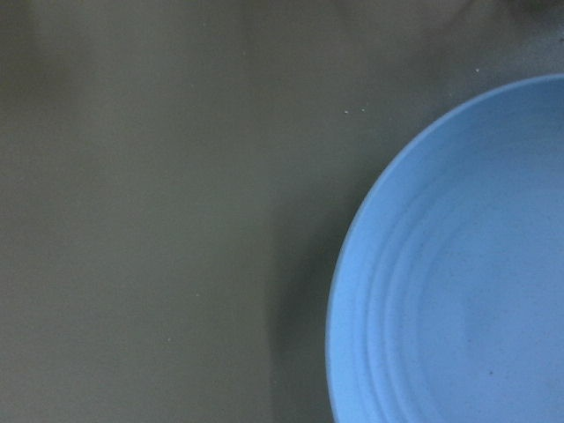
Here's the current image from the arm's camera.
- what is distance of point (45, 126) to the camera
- Point (45, 126) lies at roughly 20.0cm from the camera.
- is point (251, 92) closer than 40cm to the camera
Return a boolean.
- true
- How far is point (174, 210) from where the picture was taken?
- The distance from the camera to point (174, 210) is 19.7cm.
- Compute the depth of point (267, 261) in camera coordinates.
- From where the picture was taken, point (267, 261) is about 19.5cm away.
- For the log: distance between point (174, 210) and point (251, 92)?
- The vector from point (174, 210) to point (251, 92) has a length of 6.9cm.
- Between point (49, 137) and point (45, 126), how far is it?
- Point (49, 137) lies at a distance from point (45, 126) of about 0.6cm.
